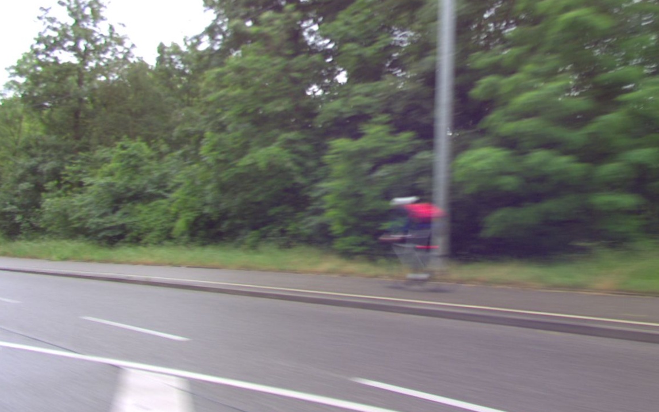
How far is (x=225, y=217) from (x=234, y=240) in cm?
125

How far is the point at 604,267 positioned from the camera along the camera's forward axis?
9906 millimetres

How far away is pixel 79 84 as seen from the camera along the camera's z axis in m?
39.6

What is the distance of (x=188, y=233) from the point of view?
74.3 feet

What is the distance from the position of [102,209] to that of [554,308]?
23.8m

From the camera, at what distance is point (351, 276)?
45.4 ft

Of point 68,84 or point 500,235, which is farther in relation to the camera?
point 68,84

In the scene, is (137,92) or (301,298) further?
(137,92)

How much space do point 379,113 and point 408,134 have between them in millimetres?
1187

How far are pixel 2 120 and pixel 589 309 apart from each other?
46757 mm

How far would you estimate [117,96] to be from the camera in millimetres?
35268

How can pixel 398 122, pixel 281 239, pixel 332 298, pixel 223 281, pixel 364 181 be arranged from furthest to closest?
pixel 281 239
pixel 398 122
pixel 364 181
pixel 223 281
pixel 332 298

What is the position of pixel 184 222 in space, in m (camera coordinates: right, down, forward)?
(-5.34, 0.62, 22.16)

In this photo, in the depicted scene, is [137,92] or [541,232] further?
[137,92]

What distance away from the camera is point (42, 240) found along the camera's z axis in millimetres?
34845

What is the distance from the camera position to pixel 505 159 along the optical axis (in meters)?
11.1

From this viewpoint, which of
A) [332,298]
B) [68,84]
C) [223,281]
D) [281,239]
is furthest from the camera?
[68,84]

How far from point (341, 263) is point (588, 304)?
741 centimetres

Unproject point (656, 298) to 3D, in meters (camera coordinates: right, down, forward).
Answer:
(5.23, 1.43, 8.64)

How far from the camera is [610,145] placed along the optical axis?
11.1m

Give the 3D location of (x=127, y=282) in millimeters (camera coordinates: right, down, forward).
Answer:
(-4951, 1847, 14925)

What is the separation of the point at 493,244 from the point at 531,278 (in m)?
2.70

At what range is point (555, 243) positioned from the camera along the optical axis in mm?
12613
